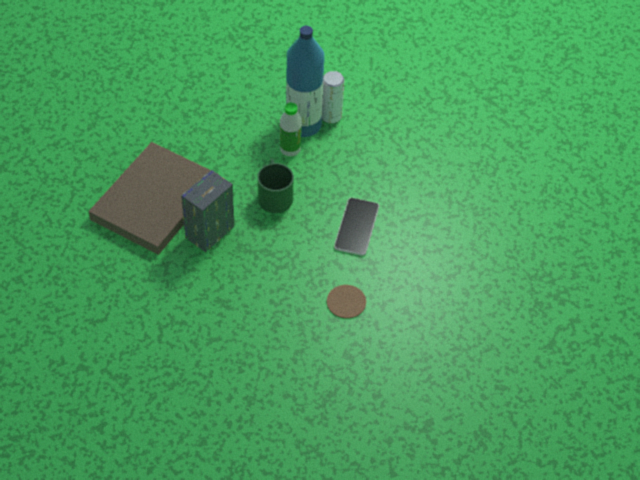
In this image, the depth of point [608, 7] is roughly 3.3 meters.
In this image, the depth of the box at [208, 210] is roughly 2.6 meters.
In this image, the depth of the phone at [356, 226] is roughly 2.8 meters.
In this image, the depth of the bottle at [290, 130] is roughly 2.8 meters.
In this image, the depth of the mug at [275, 187] is roughly 2.8 meters.
